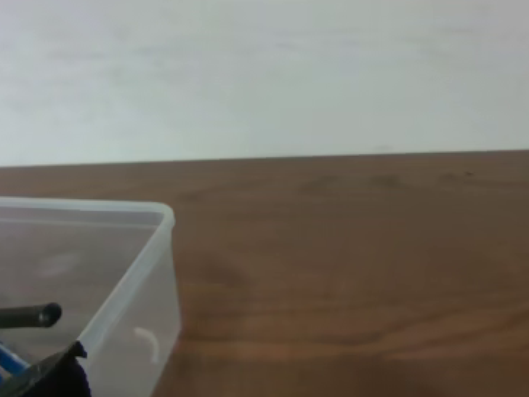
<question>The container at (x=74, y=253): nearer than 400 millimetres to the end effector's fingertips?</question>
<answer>Yes</answer>
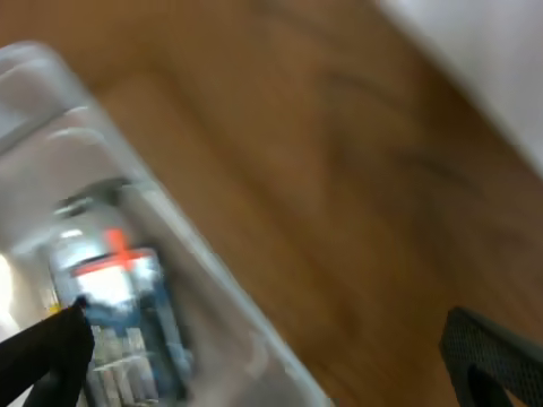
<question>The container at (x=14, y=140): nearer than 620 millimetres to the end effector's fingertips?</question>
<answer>Yes</answer>
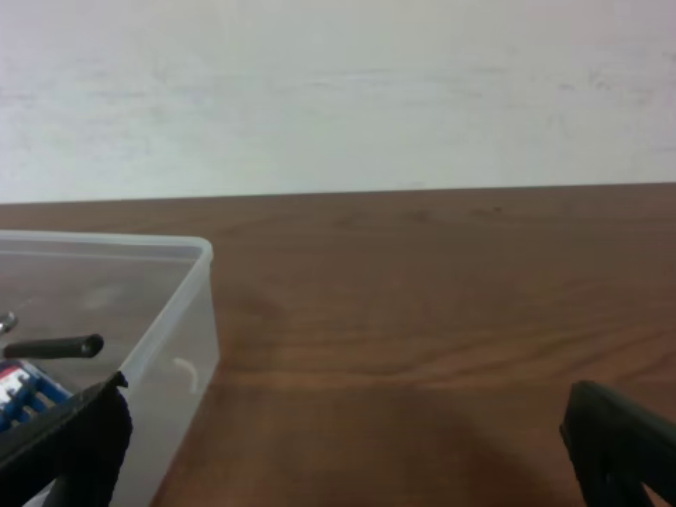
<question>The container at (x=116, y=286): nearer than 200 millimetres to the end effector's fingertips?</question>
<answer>No</answer>
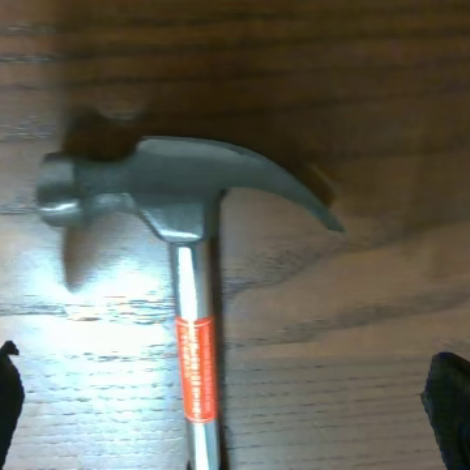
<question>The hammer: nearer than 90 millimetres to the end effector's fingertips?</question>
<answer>Yes</answer>
